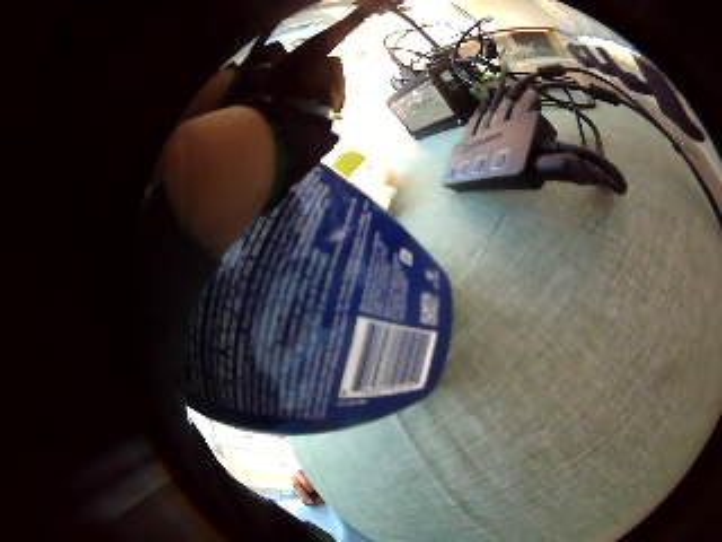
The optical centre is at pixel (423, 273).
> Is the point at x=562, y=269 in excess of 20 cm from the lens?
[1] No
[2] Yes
[1]
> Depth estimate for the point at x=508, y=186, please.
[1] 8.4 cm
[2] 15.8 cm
[1]
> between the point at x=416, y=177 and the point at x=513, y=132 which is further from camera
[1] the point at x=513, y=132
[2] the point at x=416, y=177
[2]
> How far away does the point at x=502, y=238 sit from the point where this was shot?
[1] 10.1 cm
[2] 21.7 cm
[1]
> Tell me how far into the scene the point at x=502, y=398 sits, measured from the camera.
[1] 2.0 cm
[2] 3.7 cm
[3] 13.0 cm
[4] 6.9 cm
[4]
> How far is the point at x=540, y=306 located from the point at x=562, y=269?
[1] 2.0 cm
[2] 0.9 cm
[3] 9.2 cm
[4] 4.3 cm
[1]
